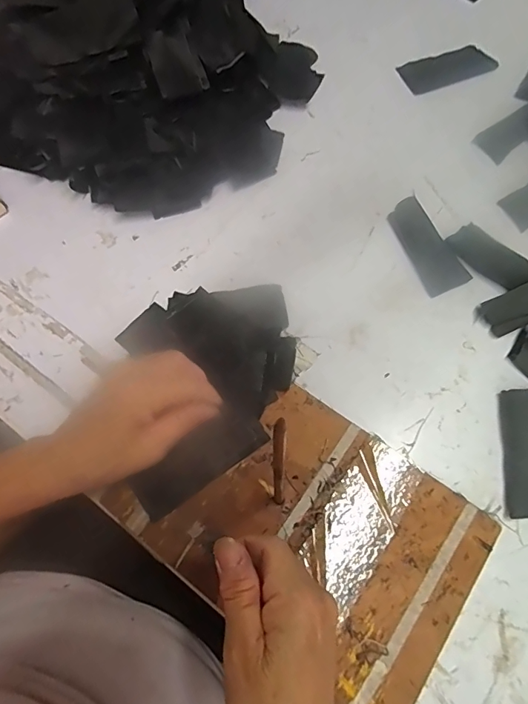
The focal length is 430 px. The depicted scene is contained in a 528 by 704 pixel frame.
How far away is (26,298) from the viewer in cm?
44.0

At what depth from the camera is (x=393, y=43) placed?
1.871ft

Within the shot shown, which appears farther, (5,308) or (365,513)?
(5,308)

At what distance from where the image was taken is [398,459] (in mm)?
358

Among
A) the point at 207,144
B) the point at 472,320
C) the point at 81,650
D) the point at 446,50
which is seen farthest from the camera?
the point at 446,50

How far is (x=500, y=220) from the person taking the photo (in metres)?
0.459

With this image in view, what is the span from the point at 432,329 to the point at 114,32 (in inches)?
17.39

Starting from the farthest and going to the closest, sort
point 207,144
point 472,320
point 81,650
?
point 207,144 → point 472,320 → point 81,650

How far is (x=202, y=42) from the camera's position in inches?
18.29

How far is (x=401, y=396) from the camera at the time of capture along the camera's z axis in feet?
1.274

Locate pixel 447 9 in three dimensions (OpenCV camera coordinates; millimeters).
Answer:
(254, -474, 592)

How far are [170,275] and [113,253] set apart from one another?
2.81 inches

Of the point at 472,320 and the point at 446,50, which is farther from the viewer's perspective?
the point at 446,50

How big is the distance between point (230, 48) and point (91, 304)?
323 millimetres

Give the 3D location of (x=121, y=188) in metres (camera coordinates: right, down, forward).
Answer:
(-0.153, -0.175, 0.458)

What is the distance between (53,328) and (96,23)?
0.312m

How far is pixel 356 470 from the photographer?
35.4 centimetres

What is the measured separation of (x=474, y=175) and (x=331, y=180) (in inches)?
6.36

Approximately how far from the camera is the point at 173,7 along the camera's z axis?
43.0 centimetres

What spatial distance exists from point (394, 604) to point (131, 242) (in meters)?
0.414

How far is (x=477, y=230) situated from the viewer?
1.453 feet

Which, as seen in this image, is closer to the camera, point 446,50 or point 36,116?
point 36,116

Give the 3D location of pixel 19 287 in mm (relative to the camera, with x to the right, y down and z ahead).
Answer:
(-254, -67, 444)
